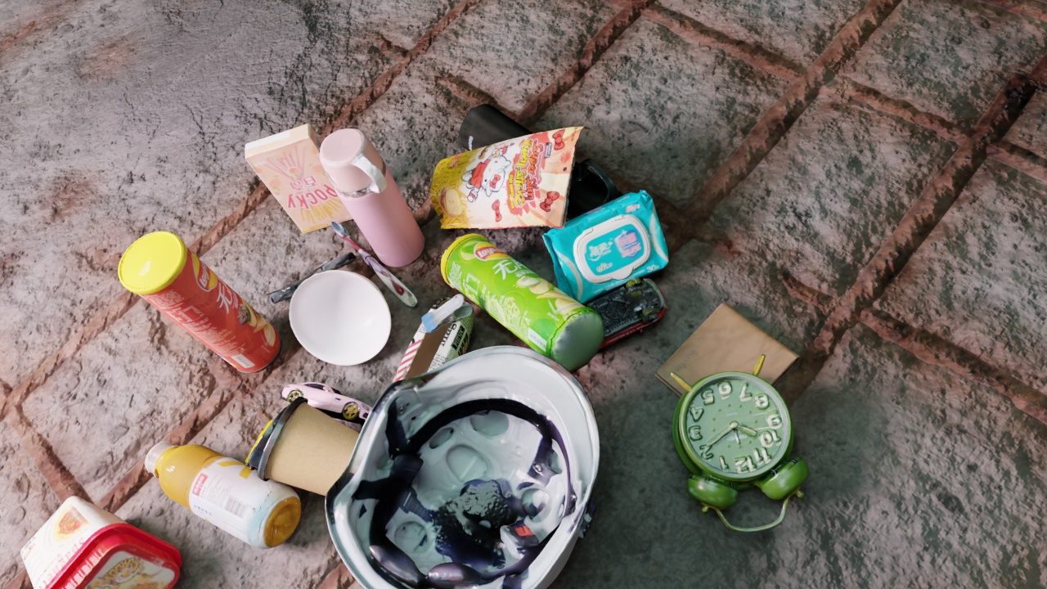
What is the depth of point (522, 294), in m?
0.79
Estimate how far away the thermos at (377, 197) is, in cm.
88.5
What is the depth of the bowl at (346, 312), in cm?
89.1
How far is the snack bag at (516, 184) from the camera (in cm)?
89.0
